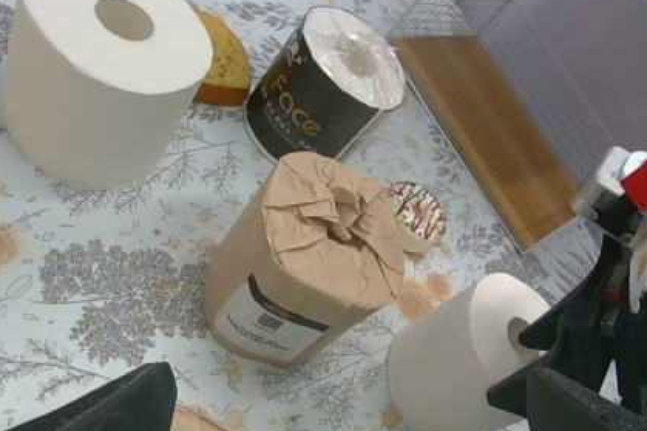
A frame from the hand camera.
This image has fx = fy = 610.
- Judged from the camera's view, is the sentence 'the tall white roll @ (464, 348) is not on the gripper's right' false or true?
- False
- Suppose the image is cut down the middle and the two halves trade places. Would the tall white roll @ (464, 348) then sit in the left-hand half?
- Yes
